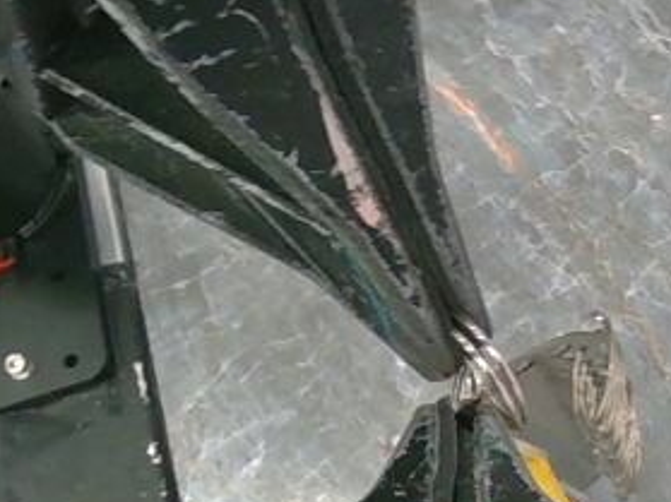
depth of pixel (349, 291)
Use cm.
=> approximately 17.2 centimeters
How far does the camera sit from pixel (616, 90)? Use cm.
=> approximately 43.7 centimeters
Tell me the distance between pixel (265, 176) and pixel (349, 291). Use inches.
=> approximately 0.9 inches
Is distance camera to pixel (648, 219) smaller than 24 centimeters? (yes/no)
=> no
